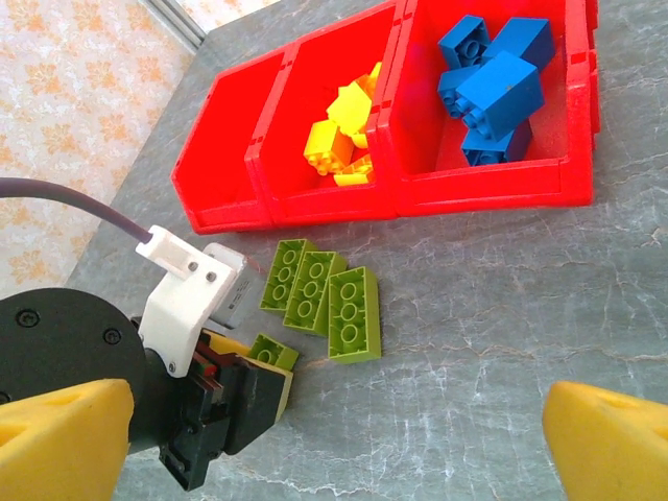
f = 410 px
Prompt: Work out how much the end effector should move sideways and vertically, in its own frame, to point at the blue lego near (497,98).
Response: right: 9.6 centimetres, then up: 4.6 centimetres

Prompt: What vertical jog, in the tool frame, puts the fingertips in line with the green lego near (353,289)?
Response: down: 8.8 centimetres

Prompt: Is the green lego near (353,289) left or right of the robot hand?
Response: right

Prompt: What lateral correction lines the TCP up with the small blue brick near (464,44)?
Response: right: 9.7 centimetres

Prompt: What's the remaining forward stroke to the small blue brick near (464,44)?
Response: ~28.0 centimetres

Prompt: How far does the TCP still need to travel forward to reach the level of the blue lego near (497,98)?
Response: ~19.2 centimetres

